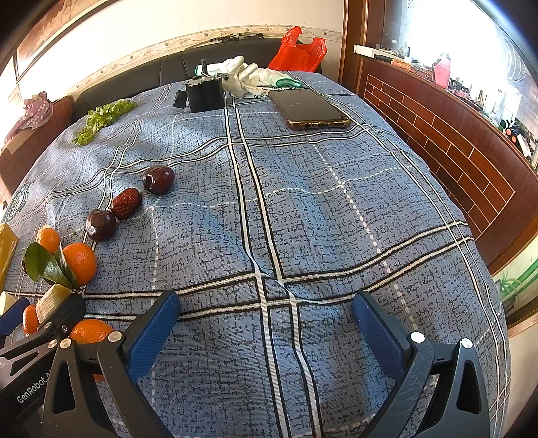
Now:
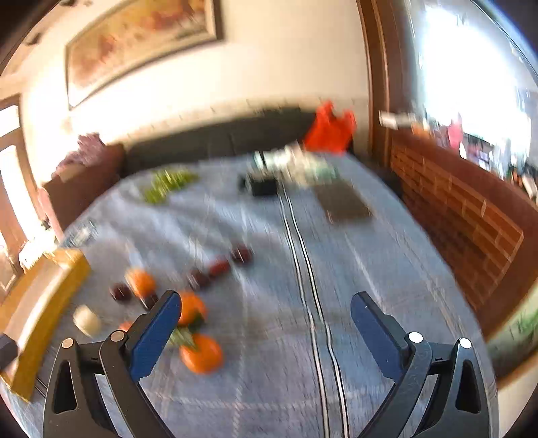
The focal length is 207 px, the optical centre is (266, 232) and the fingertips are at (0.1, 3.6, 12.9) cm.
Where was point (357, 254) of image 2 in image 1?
[333, 167]
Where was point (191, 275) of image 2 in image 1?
[89, 218]
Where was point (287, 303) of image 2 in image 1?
[219, 251]
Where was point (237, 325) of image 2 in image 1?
[141, 291]
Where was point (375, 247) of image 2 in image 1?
[358, 160]
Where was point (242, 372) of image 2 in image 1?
[154, 378]
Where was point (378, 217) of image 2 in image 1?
[356, 123]
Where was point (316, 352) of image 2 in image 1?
[271, 348]
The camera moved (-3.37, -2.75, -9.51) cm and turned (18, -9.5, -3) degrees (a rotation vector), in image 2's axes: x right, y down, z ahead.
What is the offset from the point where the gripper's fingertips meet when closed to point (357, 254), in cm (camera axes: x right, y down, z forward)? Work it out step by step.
Same point in image 1: (333, 167)
Lens distortion: too large to triangulate
Depth ~ 25.8 cm
Right of the camera ~ 12.3 cm
Down from the camera ~ 2.9 cm
From the fingertips = (right, down, depth) - fingertips = (12.3, 2.9, 25.8) - (0.1, 3.6, 12.9) = (12.2, -0.7, 12.9) cm
Would the fingertips close on that exact spot? no
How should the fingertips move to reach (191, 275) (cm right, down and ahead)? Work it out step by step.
Same point in image 1: (89, 218)
Lens distortion: too large to triangulate
Depth ~ 24.4 cm
Right of the camera ~ -9.3 cm
Down from the camera ~ 5.4 cm
From the fingertips = (right, down, depth) - fingertips = (-9.3, 5.4, 24.4) - (0.1, 3.6, 12.9) = (-9.4, 1.8, 11.5) cm
Would the fingertips close on that exact spot? no
